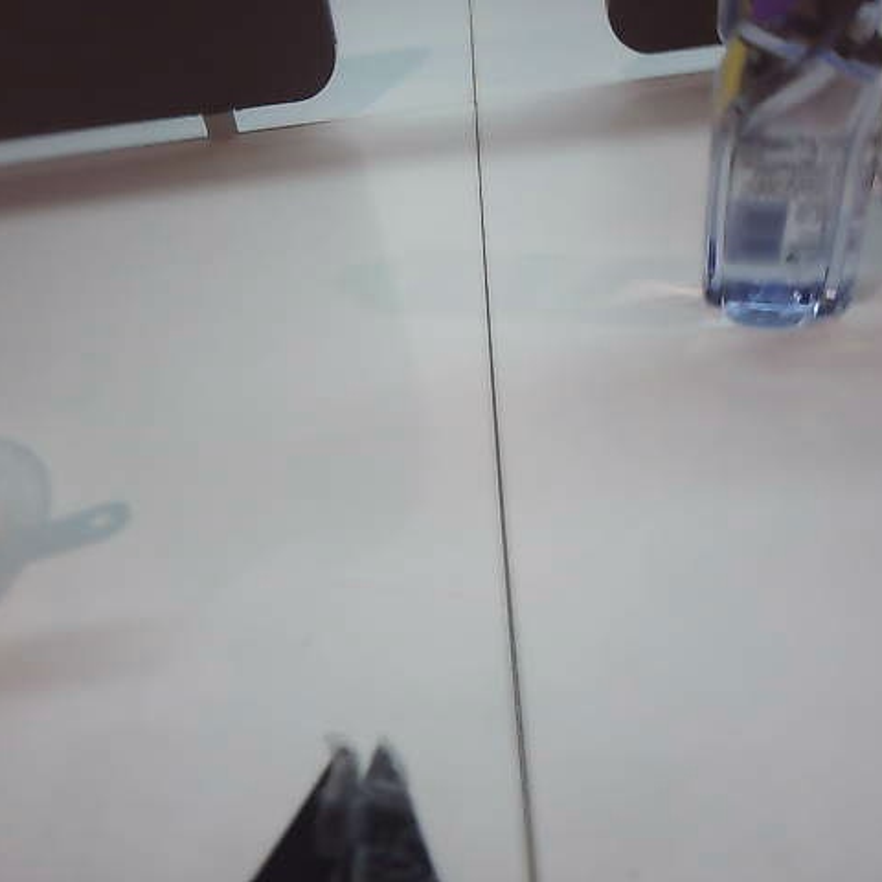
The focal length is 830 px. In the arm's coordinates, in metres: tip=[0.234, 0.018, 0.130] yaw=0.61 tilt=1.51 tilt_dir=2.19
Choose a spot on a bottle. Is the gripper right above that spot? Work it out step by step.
Bottle: at (792, 164)
Where the gripper would land: below the picture
Offset right in the picture ≈ 0.134 m
Offset up in the picture ≈ 0.271 m
Picture right, in the arm's axes = (cos(yaw), sin(yaw)) = (cos(0.61), sin(0.61)) = (0.820, 0.573)
Picture up, in the arm's axes = (-sin(yaw), cos(yaw)) = (-0.573, 0.820)
Move = offset right × picture right + offset up × picture up = 0.134 × (0.820, 0.573) + 0.271 × (-0.573, 0.820) = (-0.045, 0.299) m
Goal = tip + move = (0.234, 0.018) + (-0.045, 0.299) = (0.189, 0.317) m
Distance to move = √((-0.045)² + 0.299²) = 0.302 m
Lined up (within 0.02 m)? 0.302 ≥ 0.02, so no
